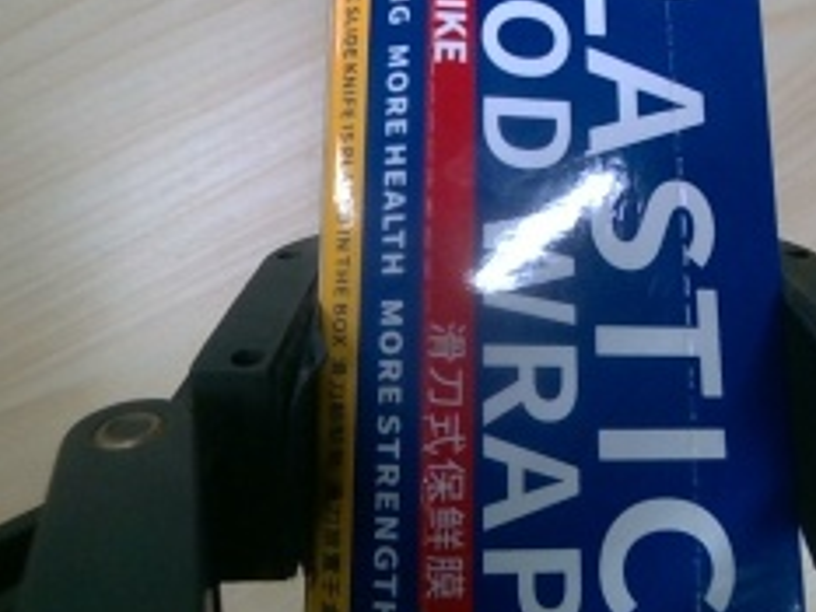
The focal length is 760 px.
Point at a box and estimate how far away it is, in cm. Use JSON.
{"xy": [558, 512], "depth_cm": 8.2}
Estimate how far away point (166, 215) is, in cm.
25.4
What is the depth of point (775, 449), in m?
0.09
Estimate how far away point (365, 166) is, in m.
0.09
